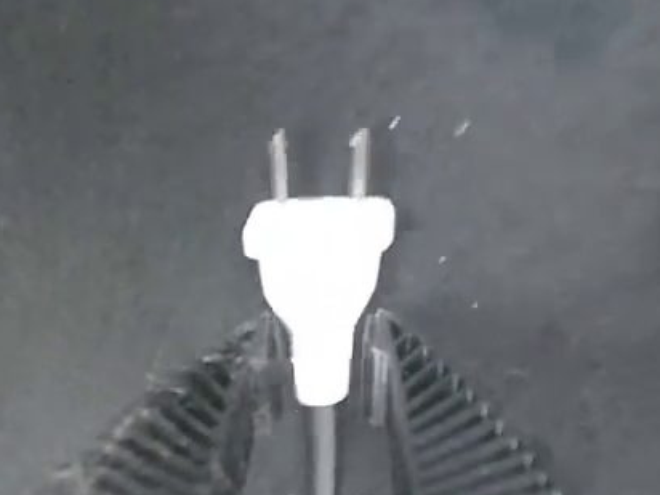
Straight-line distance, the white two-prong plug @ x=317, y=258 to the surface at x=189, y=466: 3.8 centimeters.
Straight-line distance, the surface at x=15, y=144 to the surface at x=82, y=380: 4.7 centimeters.
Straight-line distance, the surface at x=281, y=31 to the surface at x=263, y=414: 6.2 centimeters.
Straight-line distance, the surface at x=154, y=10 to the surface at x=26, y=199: 4.1 centimeters.
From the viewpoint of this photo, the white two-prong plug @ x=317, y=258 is 11.6 centimeters away.
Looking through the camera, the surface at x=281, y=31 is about 11.7 centimeters away.
